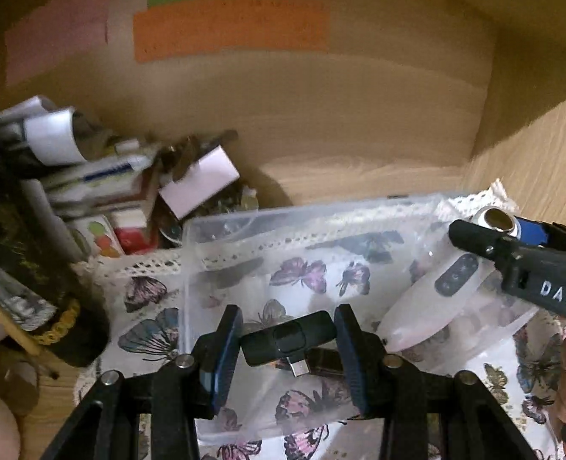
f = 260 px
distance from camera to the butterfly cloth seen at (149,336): 18cm
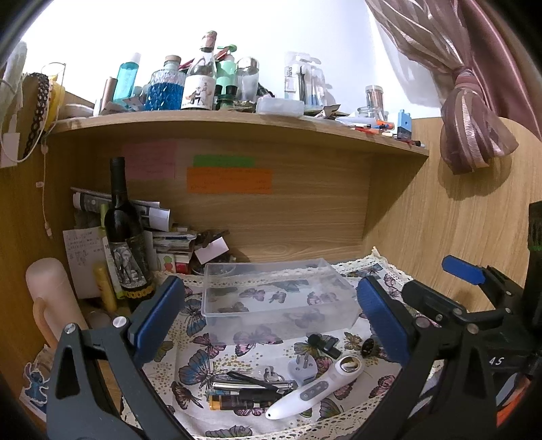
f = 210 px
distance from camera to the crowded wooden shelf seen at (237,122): 26cm
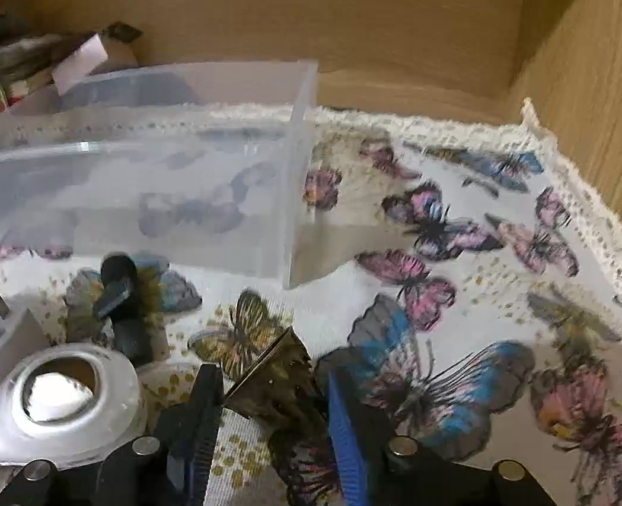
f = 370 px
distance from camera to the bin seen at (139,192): 15cm
